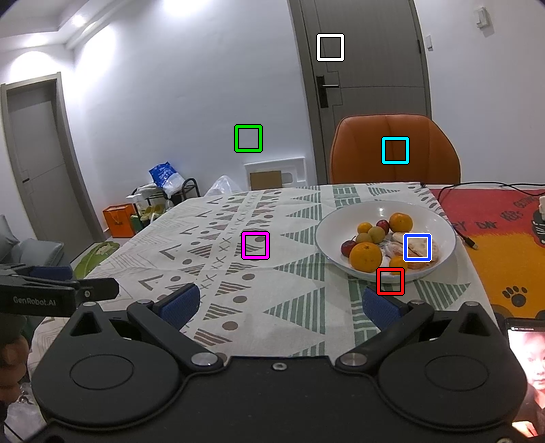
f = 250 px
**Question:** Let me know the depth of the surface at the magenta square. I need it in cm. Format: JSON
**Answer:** {"result_cm": 42.4}

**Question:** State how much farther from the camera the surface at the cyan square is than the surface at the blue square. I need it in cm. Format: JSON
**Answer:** {"result_cm": 50.1}

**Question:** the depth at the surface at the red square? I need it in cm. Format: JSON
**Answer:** {"result_cm": 26.5}

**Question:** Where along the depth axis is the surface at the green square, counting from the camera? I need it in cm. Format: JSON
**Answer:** {"result_cm": 180.3}

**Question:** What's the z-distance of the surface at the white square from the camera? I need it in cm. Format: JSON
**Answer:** {"result_cm": 138.3}

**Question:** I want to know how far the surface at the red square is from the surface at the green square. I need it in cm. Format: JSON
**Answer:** {"result_cm": 172.8}

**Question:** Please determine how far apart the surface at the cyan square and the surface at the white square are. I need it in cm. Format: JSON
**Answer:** {"result_cm": 109.8}

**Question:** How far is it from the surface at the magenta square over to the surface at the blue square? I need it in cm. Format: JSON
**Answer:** {"result_cm": 25.4}

